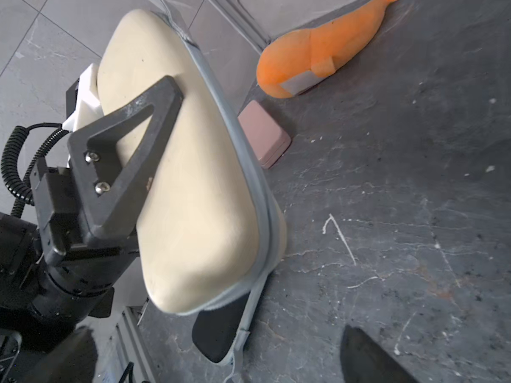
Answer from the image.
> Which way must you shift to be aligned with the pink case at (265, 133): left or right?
right
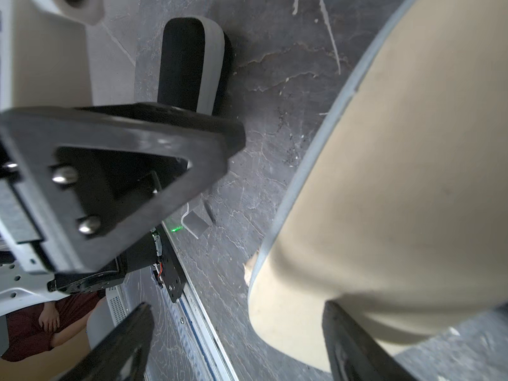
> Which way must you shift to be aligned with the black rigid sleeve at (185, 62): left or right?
left
